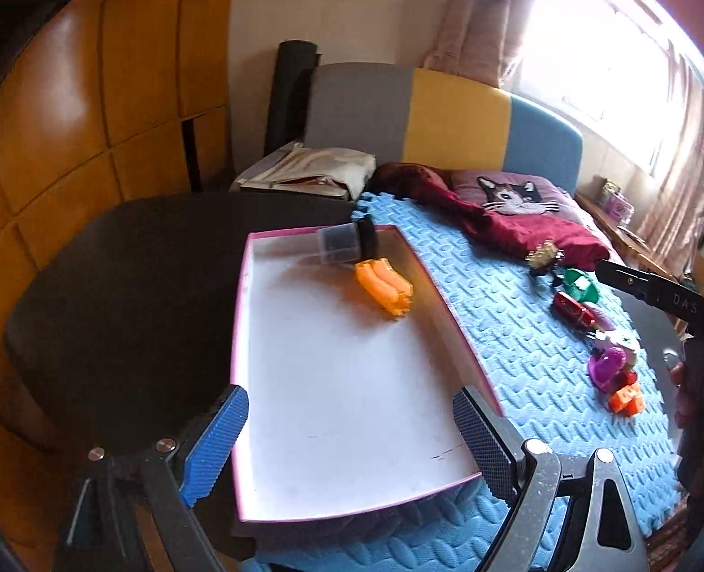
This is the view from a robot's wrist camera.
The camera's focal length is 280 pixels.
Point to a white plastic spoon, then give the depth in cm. No white plastic spoon in this image
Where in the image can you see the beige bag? (316, 169)
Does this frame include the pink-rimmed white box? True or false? True
